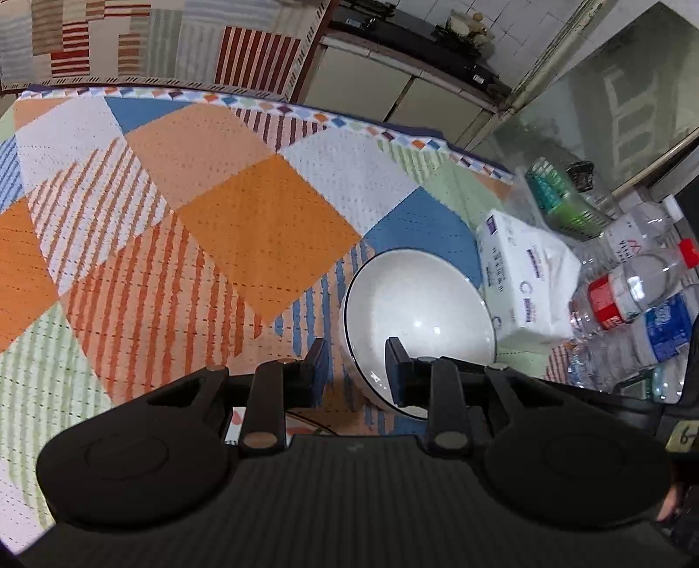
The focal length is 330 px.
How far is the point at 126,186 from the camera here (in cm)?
22.7

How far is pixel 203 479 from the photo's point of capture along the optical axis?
45 mm

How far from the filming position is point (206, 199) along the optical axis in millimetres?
254

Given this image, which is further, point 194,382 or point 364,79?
point 364,79

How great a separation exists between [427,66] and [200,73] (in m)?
0.797

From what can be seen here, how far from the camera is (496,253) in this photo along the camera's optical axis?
0.309 m

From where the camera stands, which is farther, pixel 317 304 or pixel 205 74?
pixel 205 74

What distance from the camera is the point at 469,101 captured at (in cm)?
107.5

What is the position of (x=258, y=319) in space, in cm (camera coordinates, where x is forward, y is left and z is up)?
(22.6, 6.8, -3.5)

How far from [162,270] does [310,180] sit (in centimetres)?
16.3

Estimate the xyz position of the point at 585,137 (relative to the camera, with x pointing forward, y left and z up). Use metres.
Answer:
(0.646, -0.610, 0.348)

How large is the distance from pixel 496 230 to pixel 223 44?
1000 millimetres

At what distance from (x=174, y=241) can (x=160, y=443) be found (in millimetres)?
208

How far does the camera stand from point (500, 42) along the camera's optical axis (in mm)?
1105

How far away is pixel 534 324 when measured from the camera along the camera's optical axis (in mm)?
263

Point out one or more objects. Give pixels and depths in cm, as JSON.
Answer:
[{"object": "white tissue pack", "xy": [525, 280], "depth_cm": 27.8}, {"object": "patchwork tablecloth", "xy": [263, 219], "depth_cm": 26.7}, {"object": "white bowl", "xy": [418, 306], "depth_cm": 24.4}]

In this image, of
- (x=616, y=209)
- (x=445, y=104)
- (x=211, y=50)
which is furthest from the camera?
(x=445, y=104)

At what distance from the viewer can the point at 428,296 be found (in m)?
0.244
